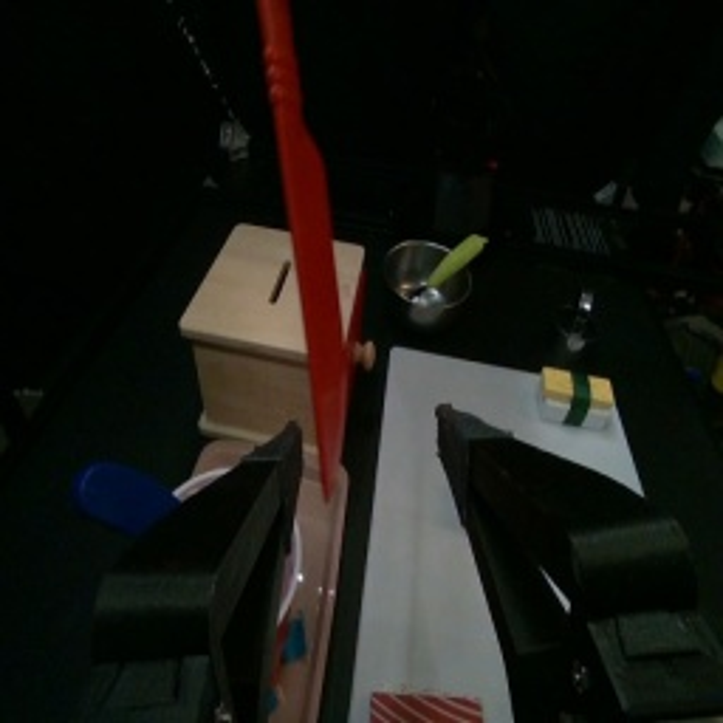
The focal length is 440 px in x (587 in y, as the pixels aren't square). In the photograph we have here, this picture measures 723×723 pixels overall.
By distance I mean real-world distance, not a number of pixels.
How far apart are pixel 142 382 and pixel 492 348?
1.390 ft

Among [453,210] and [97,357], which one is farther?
[453,210]

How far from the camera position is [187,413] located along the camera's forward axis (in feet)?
1.547

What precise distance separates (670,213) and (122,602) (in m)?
1.000

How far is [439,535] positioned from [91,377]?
397 mm

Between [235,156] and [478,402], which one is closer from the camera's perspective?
[478,402]

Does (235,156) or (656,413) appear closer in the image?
(656,413)

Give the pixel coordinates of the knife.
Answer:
(295, 227)

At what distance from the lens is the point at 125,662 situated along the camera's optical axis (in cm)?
6.9

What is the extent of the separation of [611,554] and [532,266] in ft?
2.232

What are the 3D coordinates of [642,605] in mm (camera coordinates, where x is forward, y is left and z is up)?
(72, -46, -30)

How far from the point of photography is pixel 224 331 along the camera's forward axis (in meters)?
0.389

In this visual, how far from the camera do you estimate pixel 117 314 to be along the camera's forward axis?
549mm

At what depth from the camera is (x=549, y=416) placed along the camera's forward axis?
19.78 inches

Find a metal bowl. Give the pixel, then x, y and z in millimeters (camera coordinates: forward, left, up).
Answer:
(427,275), at (634, -94, 97)

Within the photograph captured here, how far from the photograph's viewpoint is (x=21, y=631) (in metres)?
0.334

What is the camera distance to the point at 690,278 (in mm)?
709

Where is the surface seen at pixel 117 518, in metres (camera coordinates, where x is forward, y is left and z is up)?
(0.218, 0.122, -0.057)

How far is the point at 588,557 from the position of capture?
72mm
